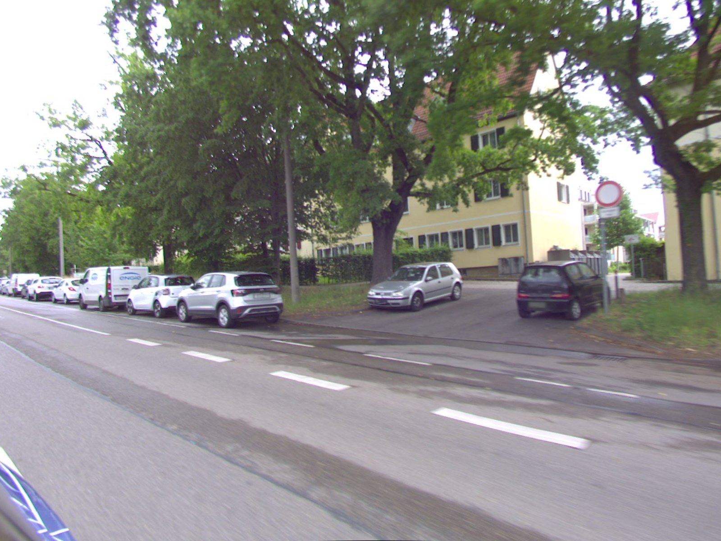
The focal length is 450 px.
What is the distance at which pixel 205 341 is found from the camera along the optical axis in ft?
36.2

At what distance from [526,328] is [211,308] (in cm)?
864

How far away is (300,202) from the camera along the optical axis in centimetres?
1768

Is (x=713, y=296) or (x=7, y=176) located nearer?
(x=713, y=296)

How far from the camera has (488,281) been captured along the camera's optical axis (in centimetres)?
2600

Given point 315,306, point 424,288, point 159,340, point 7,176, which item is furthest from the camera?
point 7,176

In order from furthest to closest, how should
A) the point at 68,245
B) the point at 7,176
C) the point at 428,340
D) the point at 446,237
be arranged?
the point at 7,176, the point at 68,245, the point at 446,237, the point at 428,340

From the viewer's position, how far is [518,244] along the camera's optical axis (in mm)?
26709

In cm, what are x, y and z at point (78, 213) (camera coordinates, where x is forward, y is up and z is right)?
(2926, 350, -1786)

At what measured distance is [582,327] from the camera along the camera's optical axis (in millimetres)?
9603

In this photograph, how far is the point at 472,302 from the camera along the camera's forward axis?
16.3 metres

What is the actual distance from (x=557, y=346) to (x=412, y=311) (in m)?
5.98

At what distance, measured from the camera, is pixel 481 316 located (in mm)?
13201

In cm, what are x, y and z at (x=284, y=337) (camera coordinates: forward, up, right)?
(1117, -161, -185)

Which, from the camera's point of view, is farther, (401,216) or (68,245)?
(68,245)

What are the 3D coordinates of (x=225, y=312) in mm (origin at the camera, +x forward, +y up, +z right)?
(12476, -1120, -3687)

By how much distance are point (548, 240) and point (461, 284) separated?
46.4 feet

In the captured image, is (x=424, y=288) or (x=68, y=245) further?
(x=68, y=245)

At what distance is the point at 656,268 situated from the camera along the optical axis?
23.5 m

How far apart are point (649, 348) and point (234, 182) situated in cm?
1712

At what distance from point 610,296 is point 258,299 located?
9761 millimetres

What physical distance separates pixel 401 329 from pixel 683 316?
6.22 meters

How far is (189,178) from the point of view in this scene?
20.2m
